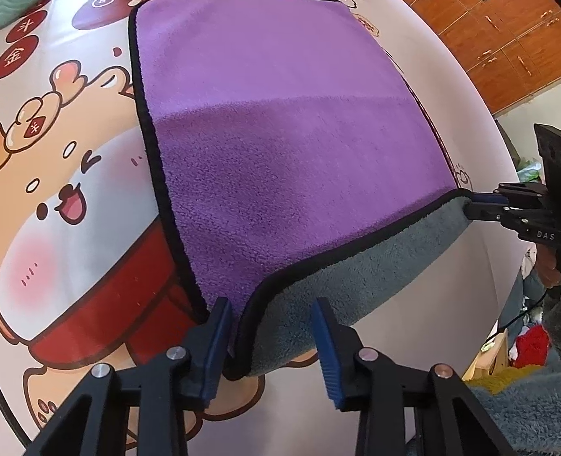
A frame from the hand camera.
- Is point (x=326, y=70) more distant from the camera than 10 inches? (Y/N)
- N
- Please compare point (x=348, y=250) and point (x=213, y=299) and say which is nearer to the camera.
- point (x=213, y=299)
- I'd like the distance from the camera to point (x=185, y=202).
- 5.1 inches
- Distance from point (x=101, y=307) to point (x=75, y=224)?
- 1.9 inches
- How far away does point (x=101, y=307) sit from the point where this was shot?
- 4.1 inches
